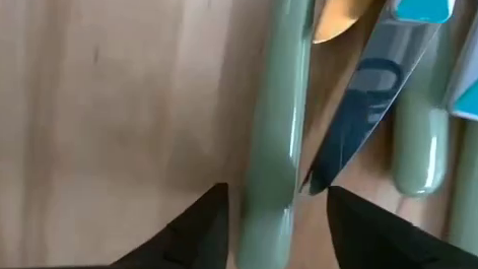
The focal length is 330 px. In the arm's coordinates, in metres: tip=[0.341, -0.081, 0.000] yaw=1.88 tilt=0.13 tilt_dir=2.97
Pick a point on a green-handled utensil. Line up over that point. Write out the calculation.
Green-handled utensil: pixel (273, 131)
Spot straight below the gripper: (287, 196)
Error right in the picture ≈ -0.006 m
Error up in the picture ≈ 0.023 m
Picture right, in the arm's axes = (cos(yaw), sin(yaw)) = (cos(1.88), sin(1.88)) = (-0.304, 0.953)
Picture up, in the arm's axes = (-sin(yaw), cos(yaw)) = (-0.953, -0.304)
Move = error right × picture right + error up × picture up = -0.006 × (-0.304, 0.953) + 0.023 × (-0.953, -0.304) = (-0.020, -0.013) m
New position = tip + move = (0.341, -0.081) + (-0.020, -0.013) = (0.321, -0.094) m
Length of the move = √((-0.020)² + (-0.013)²) = 0.024 m
Lined up before moving (within 0.02 m)? 0.024 ≥ 0.02, so no
